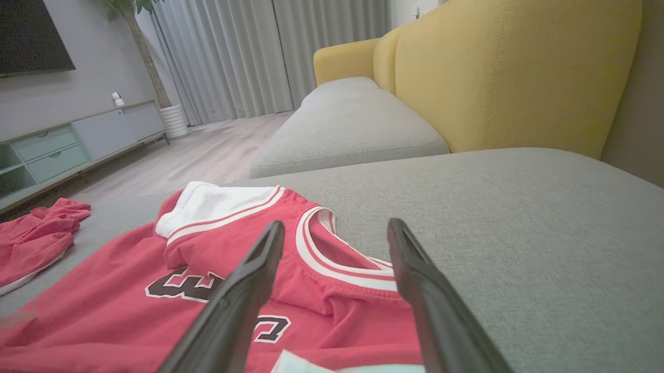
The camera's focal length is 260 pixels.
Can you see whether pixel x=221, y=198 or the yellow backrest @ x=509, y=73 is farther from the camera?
the yellow backrest @ x=509, y=73
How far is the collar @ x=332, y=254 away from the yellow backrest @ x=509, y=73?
543 mm
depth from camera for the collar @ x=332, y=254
230 mm
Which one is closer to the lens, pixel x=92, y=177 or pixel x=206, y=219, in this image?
pixel x=206, y=219
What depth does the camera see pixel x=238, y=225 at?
279 mm
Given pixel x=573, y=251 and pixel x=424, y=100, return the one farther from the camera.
pixel x=424, y=100
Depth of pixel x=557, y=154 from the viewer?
413 mm
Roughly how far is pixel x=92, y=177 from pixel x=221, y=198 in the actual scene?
2761 mm
